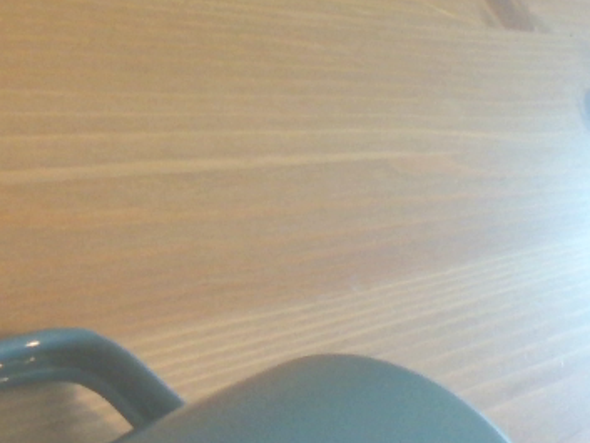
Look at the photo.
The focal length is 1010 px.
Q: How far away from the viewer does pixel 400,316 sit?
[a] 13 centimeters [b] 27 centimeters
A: b
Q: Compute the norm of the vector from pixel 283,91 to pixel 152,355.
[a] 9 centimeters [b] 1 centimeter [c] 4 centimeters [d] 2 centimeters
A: a
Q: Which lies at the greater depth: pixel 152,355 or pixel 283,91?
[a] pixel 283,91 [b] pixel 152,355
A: a
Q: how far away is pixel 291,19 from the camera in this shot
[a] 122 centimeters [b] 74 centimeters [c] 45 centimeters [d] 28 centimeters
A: d
